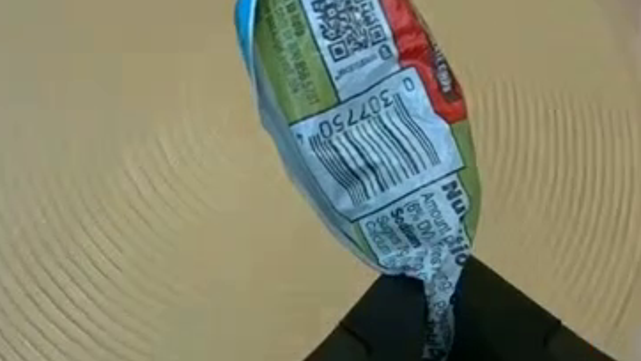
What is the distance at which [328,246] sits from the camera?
0.861 ft

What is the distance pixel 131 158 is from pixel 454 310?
8.35 inches

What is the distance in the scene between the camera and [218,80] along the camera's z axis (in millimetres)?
281

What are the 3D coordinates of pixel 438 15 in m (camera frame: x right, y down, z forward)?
(0.064, -0.089, 0.305)

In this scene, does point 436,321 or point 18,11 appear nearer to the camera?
point 436,321

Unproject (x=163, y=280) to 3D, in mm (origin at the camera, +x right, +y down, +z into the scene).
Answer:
(-66, 43, 248)

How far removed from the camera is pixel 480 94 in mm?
295

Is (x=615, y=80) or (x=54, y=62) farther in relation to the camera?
(x=615, y=80)

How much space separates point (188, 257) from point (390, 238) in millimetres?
172

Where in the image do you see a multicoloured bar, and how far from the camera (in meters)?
(358,78), 0.099 meters

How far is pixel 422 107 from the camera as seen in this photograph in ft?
0.32

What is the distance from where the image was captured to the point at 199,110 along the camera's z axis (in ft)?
0.90

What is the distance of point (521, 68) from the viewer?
30.3 centimetres

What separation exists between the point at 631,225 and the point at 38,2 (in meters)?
0.31

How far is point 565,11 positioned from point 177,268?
0.821 ft

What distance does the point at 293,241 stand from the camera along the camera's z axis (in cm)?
26.1

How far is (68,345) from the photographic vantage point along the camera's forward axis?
0.773ft

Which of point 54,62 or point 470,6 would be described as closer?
point 54,62
